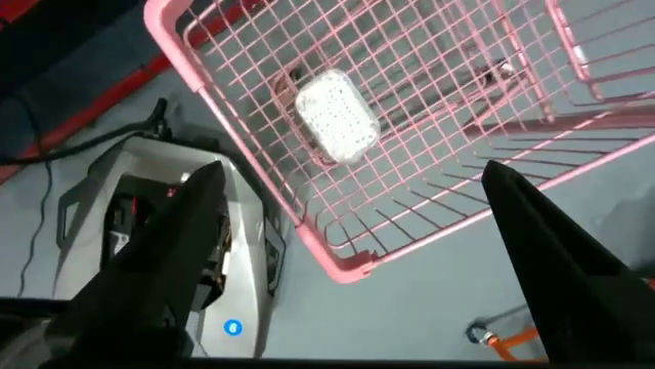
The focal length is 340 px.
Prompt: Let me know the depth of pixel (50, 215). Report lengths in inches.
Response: Looks like 41.7 in.

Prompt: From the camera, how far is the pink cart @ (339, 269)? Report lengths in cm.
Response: I'd say 34.5 cm.

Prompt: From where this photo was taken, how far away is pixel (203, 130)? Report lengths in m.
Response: Roughly 0.991 m from the viewpoint.

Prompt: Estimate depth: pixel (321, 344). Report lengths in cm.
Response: Somewhere near 118.9 cm.

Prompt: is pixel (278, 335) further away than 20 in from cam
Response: Yep

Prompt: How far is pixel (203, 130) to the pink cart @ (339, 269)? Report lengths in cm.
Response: About 78.4 cm apart.

